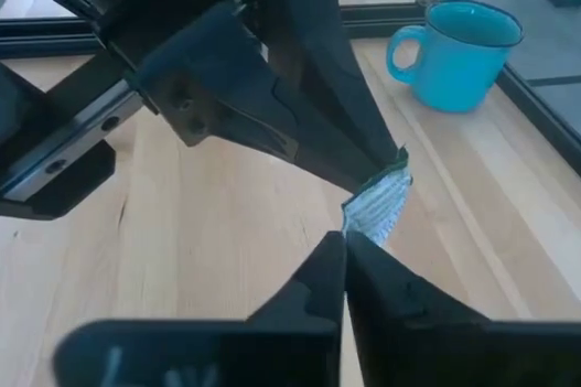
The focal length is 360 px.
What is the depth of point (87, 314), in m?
0.272
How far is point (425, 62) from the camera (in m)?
0.430
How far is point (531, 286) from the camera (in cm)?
30.8
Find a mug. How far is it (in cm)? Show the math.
Location: (476, 55)
Endpoints: (415, 25), (495, 77)
Span in pixels = sqrt((495 - 415)^2 + (77 - 25)^2) = 95 px
Physical span: about 11.3 cm
Distance = focal length * physical span / span in pixels = 360 * 11.3 / 95 = 42.8 cm
